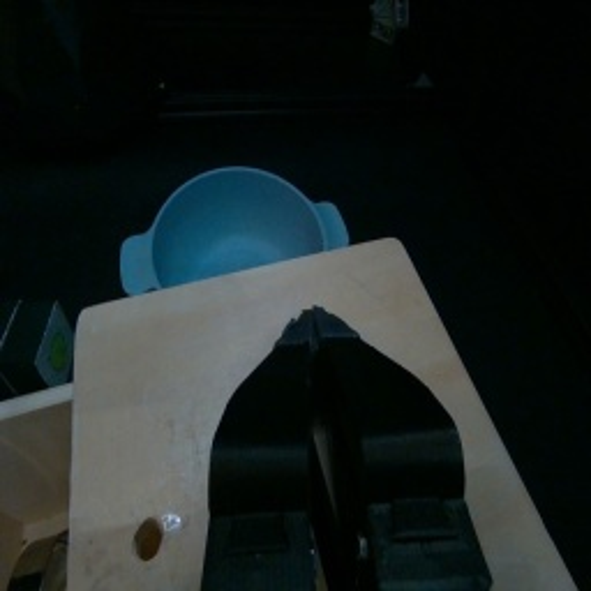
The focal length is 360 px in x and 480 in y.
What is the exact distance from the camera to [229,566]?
65mm

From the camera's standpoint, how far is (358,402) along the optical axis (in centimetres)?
8.4

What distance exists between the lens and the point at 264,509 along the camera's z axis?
0.071m

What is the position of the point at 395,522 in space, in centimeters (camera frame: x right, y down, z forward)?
(1.9, 3.3, 6.9)

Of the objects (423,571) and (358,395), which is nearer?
(423,571)

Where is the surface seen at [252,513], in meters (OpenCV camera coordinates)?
(-0.008, 0.032, 0.071)

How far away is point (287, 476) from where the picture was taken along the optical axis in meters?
0.070

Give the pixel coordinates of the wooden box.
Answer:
[174,405]

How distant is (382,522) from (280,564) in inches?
0.80

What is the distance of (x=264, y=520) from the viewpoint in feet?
0.230

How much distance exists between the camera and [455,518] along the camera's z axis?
69 millimetres

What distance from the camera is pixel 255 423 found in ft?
0.255

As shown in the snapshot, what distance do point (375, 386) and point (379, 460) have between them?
2.0 cm

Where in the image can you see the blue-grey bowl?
[232,236]

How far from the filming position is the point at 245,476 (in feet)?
0.230
